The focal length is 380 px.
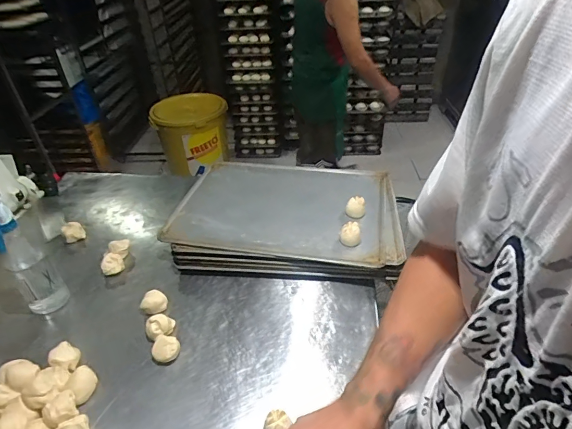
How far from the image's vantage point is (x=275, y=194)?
35.42 inches

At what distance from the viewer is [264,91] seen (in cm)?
242.7

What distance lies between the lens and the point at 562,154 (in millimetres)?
220

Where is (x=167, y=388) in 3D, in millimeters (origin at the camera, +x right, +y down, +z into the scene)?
(-184, 269, 593)

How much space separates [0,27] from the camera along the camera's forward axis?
1501mm

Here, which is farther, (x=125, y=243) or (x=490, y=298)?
(x=125, y=243)

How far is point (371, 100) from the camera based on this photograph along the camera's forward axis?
249.1cm

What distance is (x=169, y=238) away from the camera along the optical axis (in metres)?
0.77

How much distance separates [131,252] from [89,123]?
6.649ft

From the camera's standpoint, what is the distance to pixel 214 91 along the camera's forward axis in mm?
2371

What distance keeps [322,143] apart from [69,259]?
4.768 ft

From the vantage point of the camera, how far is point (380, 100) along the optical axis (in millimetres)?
2488

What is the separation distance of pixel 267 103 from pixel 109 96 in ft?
3.56

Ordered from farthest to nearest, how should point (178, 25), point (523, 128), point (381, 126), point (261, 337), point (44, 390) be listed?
1. point (381, 126)
2. point (178, 25)
3. point (261, 337)
4. point (44, 390)
5. point (523, 128)

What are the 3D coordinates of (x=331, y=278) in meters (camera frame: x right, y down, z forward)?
(0.088, 0.123, 0.741)

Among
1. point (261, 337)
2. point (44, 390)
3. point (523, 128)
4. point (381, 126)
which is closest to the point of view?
point (523, 128)

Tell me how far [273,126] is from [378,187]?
180.4 centimetres

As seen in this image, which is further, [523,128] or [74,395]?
[74,395]

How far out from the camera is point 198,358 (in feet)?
2.07

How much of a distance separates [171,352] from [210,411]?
11.1 cm

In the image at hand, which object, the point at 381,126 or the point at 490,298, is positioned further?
the point at 381,126

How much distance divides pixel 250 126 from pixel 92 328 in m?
2.10

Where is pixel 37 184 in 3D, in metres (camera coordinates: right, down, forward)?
(-0.679, -0.083, 1.046)
